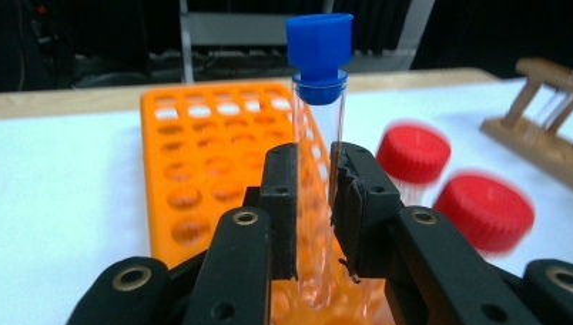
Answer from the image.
- Camera-to-blue cap located at <319, 56> range? Give it in cm.
- Approximately 6.4 cm.
- What's nearer the camera in this picture, the orange rack located at <198, 153> or point <225, 14>?
- The orange rack located at <198, 153>.
- In terms of distance to the camera, which is greater: point <550, 47> or point <265, 90>?
- Point <550, 47>.
- Work out how much farther point <227, 57> lies from the camera than point <26, 26> does. Give it in cm.
- Approximately 101.1 cm.
- Does point <339, 54> lie farther from the camera than point <43, 183>? True or false?
- False.
